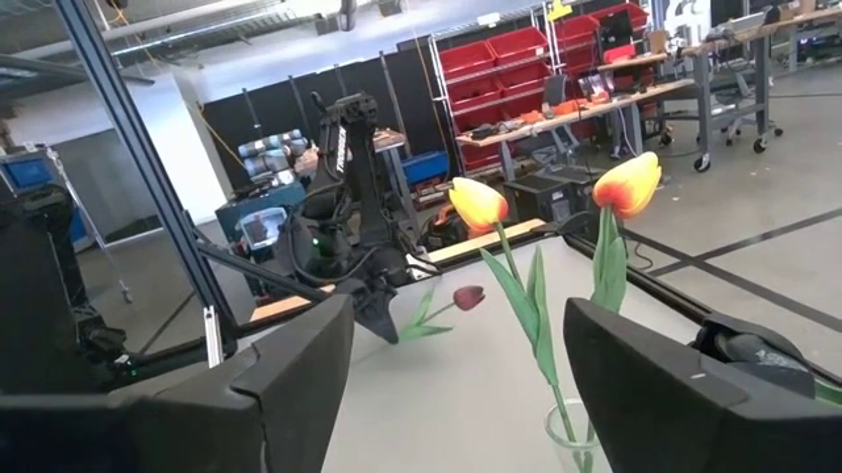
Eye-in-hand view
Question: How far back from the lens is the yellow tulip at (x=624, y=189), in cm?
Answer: Around 26.1 centimetres.

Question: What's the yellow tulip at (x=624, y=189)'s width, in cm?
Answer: Maybe 2.9 centimetres.

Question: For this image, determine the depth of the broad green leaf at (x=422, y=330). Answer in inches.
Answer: 28.7 inches, roughly.

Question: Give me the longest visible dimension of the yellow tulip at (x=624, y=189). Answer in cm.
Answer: My estimate is 4.2 centimetres.

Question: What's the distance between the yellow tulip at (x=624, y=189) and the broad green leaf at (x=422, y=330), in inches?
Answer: I'd say 20.5 inches.

